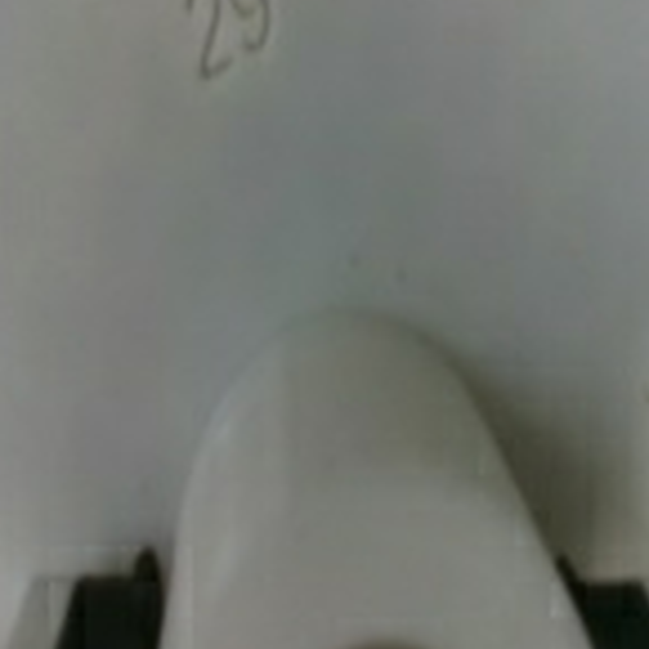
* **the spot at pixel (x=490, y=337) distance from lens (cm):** 8.8
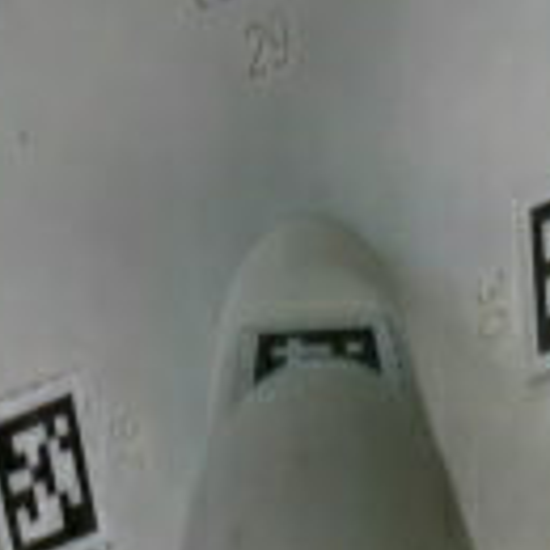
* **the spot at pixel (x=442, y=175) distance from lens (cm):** 14.7
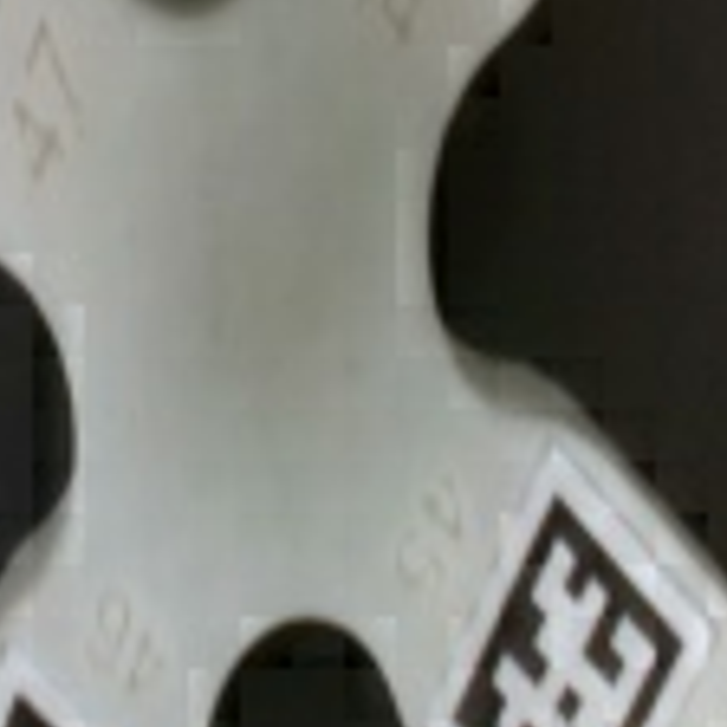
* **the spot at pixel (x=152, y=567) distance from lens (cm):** 11.5
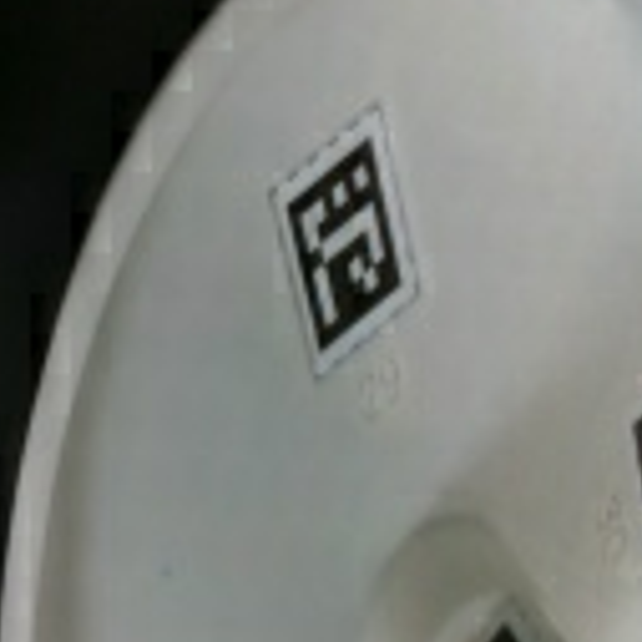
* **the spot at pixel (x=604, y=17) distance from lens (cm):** 18.4
